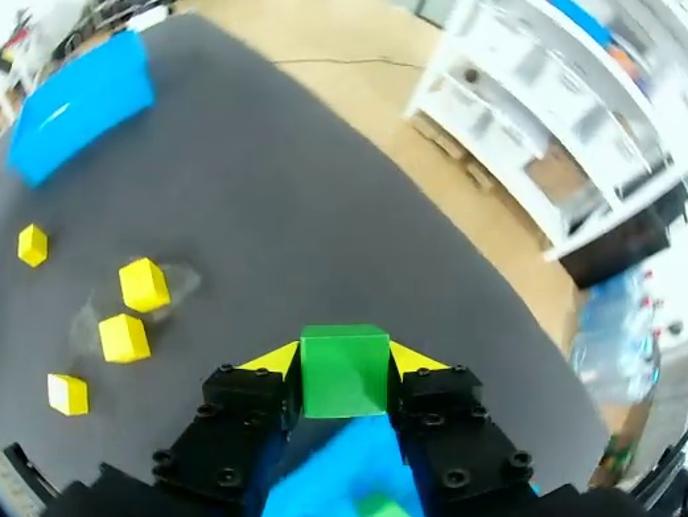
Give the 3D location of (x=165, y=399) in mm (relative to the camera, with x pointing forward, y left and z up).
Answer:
(168, 142, -114)

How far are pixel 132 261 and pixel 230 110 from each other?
19.6 cm

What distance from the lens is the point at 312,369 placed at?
0.310 feet

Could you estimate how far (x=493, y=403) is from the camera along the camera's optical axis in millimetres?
206

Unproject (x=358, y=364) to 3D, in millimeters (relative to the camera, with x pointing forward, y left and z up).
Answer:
(95, -5, -38)

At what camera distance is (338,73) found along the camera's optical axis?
55.65 inches

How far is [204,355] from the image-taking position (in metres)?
0.19

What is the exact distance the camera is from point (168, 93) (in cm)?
26.7

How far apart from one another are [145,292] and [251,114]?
0.22m

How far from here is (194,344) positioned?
18.9cm

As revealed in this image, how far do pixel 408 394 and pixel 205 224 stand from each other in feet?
0.71

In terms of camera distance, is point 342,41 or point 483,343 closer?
point 483,343

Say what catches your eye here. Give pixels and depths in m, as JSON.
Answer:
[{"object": "table", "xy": [292, 188], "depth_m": 0.248}, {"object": "green cube", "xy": [345, 369], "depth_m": 0.095}]

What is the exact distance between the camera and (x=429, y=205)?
26.7 cm

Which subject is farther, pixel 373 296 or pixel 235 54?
pixel 235 54

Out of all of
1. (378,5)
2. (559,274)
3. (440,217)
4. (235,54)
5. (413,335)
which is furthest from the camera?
(378,5)

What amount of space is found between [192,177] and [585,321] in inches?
68.19

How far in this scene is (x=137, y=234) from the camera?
0.682 feet
